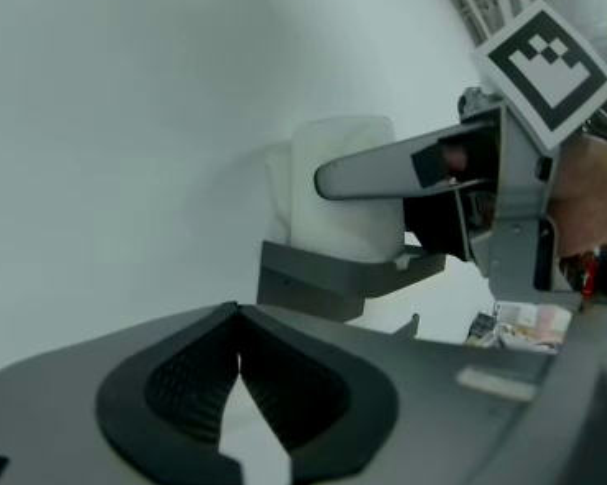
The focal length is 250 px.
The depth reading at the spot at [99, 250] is 0.123 meters.
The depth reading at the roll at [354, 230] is 0.181 meters.
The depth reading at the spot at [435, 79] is 0.526 meters.
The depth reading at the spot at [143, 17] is 0.104 meters.
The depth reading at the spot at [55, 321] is 0.109 meters.
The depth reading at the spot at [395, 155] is 0.141 meters.
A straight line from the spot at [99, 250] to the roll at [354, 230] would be 0.172 meters long.
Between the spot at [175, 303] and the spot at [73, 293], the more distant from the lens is the spot at [175, 303].
